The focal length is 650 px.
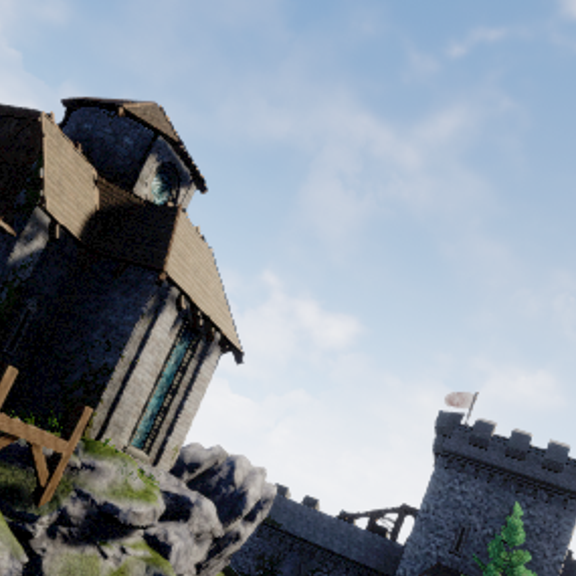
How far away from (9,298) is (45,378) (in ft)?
9.59

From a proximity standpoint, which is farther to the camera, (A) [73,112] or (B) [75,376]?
(A) [73,112]

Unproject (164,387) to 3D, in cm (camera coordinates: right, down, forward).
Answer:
(-443, 362, 2271)

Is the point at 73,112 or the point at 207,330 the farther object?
the point at 73,112

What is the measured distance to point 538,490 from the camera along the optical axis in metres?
44.2

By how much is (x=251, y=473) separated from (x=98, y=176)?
13110 millimetres

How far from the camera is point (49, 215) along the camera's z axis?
1945cm

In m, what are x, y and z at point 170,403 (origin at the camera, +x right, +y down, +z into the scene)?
(-4.25, 4.23, 22.83)

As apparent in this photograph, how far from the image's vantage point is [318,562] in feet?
161

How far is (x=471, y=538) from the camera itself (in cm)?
4375

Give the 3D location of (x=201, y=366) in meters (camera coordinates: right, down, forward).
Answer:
(-3.28, 3.05, 23.99)

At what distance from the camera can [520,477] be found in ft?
146

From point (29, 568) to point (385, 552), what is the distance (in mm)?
38241

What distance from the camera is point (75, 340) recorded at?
20.6 m

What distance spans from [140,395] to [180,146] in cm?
989

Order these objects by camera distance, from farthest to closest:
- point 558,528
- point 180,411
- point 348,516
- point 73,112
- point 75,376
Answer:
point 348,516
point 558,528
point 73,112
point 180,411
point 75,376

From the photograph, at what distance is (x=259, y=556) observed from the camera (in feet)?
166

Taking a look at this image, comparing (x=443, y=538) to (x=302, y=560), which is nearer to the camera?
(x=443, y=538)

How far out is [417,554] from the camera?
1740 inches

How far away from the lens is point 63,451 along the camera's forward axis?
15.8 metres

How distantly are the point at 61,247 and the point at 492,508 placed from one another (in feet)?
119

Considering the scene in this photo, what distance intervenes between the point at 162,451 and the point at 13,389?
18.9ft

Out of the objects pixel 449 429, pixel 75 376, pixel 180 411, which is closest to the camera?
pixel 75 376
